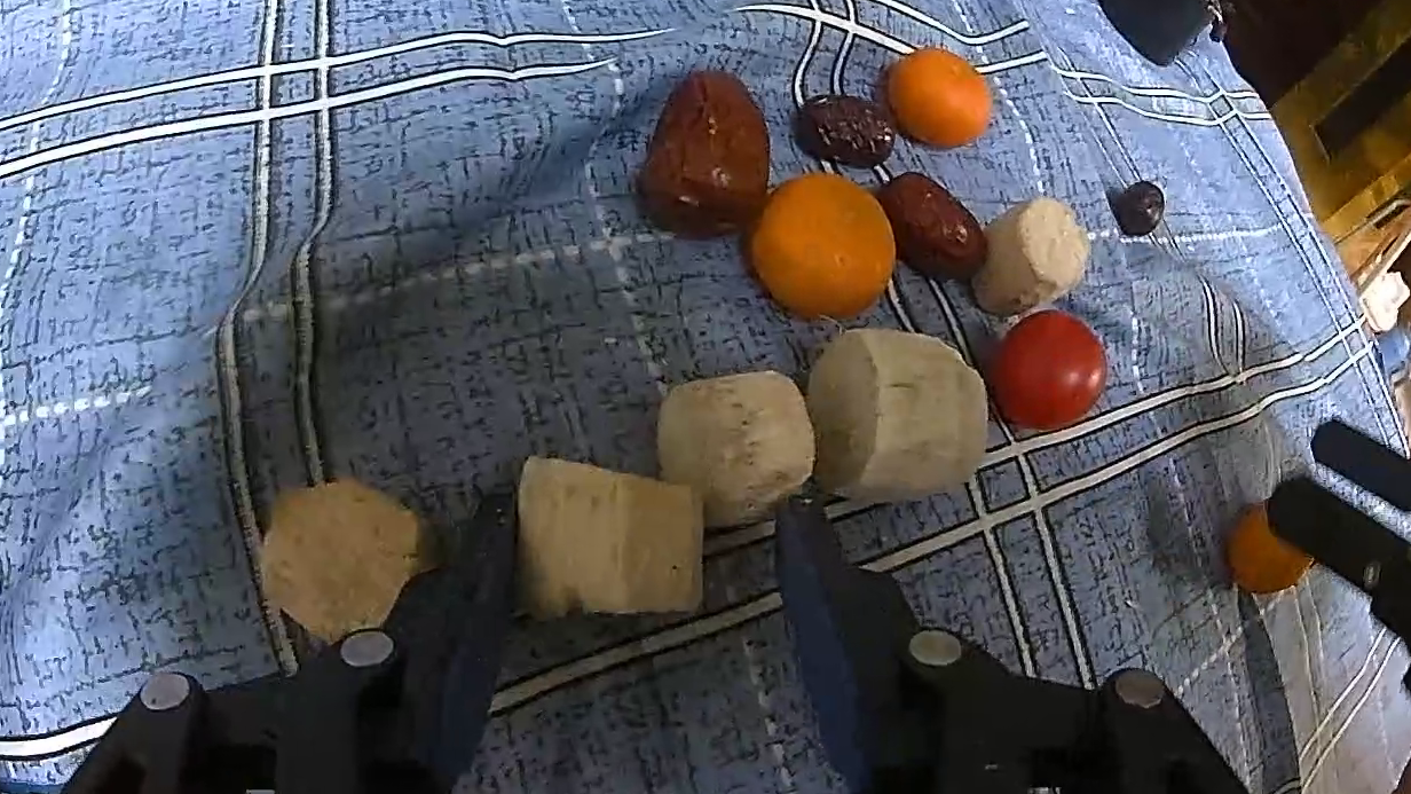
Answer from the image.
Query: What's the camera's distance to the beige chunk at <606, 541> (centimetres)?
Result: Somewhere near 10.2 cm.
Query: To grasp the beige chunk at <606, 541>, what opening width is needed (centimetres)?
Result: Something like 2.9 cm.
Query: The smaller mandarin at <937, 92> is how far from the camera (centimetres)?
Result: I'd estimate 19.0 cm.
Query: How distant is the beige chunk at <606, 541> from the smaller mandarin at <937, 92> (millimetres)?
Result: They're about 163 mm apart.
